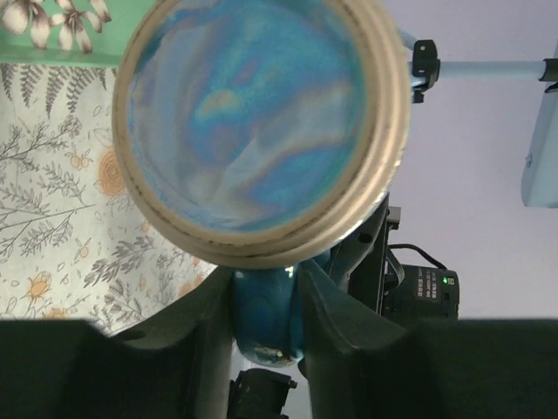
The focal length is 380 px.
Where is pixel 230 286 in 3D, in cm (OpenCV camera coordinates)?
(-1.6, 2.5, 12.1)

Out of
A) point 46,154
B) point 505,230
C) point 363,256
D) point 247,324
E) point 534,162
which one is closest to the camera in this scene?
point 247,324

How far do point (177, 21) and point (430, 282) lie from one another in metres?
0.254

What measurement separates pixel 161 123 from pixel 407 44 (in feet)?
1.405

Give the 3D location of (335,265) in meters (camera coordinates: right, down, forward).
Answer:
(0.028, 0.028, 0.186)

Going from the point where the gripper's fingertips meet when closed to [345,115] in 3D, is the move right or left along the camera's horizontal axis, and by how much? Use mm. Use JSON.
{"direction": "right", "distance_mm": 19}

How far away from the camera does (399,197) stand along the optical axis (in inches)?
27.58

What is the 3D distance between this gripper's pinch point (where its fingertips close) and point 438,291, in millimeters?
181

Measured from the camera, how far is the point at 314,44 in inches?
3.49

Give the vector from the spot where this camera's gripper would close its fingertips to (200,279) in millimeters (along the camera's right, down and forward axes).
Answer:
(-111, 82, 395)

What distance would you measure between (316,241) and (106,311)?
32.6cm

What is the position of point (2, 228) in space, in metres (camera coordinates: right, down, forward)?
(-0.183, 0.012, 0.244)

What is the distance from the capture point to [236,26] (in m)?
0.094

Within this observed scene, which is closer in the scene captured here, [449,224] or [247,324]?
[247,324]

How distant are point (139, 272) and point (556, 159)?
547 millimetres

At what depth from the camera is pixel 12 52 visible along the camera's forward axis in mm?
226

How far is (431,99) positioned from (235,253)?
65.5 cm

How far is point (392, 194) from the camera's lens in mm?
703

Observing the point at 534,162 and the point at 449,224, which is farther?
the point at 449,224

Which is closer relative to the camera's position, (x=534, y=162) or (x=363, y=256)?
(x=363, y=256)

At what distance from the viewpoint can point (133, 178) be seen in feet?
0.332

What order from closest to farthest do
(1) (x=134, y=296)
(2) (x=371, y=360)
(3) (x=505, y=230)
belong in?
(2) (x=371, y=360)
(1) (x=134, y=296)
(3) (x=505, y=230)

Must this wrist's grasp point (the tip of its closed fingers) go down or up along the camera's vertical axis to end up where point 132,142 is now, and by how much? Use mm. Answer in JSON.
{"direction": "up", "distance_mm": 39}

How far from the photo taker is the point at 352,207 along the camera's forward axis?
88 mm

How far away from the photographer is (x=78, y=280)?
0.315 metres

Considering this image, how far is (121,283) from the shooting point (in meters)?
0.370
